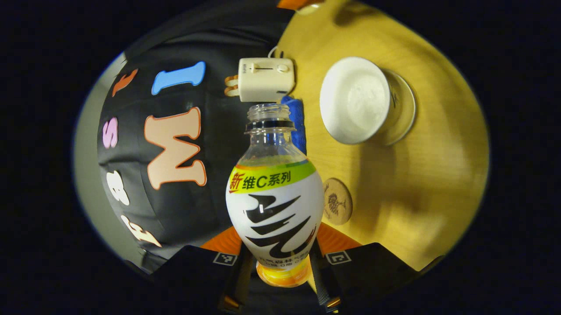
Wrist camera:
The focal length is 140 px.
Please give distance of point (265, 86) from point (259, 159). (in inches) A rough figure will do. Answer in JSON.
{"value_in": 12}
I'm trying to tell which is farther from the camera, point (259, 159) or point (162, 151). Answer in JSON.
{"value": "point (162, 151)"}
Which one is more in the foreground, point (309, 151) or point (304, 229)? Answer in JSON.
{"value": "point (304, 229)"}
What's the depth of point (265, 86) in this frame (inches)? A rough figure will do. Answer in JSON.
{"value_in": 12}
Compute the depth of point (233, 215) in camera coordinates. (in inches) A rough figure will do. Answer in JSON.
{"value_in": 3}
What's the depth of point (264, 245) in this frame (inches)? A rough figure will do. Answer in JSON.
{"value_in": 3}
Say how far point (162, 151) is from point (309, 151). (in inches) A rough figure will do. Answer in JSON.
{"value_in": 26}
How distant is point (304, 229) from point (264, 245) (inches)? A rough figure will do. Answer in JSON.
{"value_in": 1}
